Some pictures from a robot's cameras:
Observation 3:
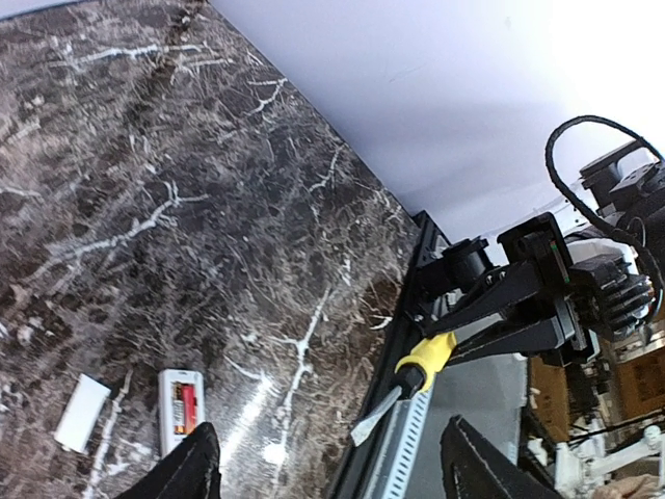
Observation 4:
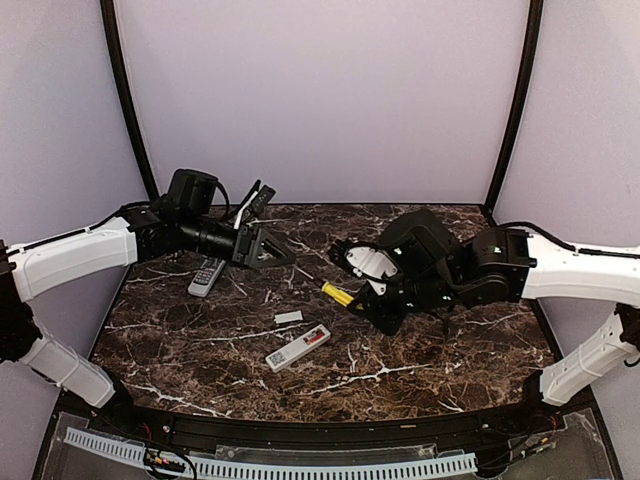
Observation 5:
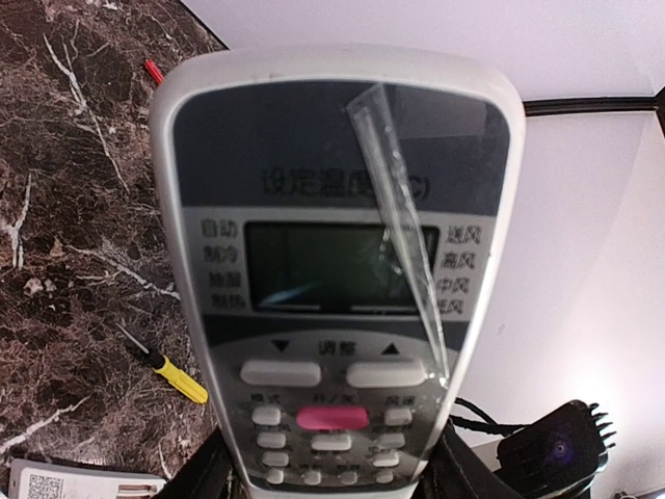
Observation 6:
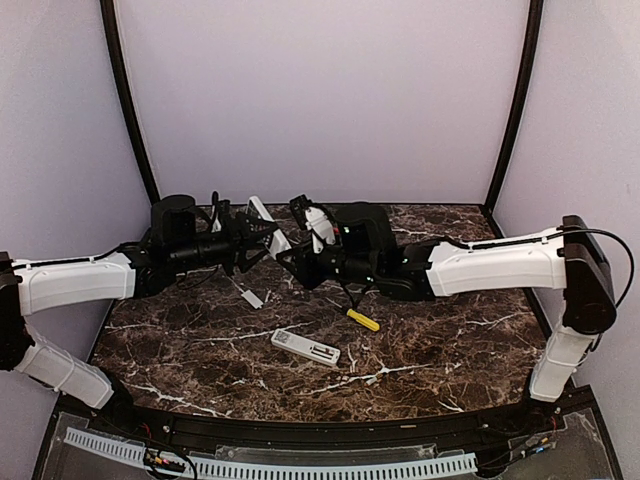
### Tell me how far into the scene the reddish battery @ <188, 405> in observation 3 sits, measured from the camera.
269 millimetres

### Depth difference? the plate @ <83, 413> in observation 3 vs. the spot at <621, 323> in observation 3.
111 millimetres

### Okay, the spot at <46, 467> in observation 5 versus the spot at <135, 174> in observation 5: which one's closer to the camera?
the spot at <46, 467> in observation 5

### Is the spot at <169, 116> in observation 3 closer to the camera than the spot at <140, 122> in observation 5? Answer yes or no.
no

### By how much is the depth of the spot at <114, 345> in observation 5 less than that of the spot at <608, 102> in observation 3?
234 millimetres

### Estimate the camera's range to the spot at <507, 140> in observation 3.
632 millimetres

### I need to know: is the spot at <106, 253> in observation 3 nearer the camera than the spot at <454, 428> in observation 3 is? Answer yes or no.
no

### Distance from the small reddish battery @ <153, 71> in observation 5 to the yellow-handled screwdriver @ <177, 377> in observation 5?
321 millimetres

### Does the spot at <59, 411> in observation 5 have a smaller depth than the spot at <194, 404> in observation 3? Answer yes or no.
yes

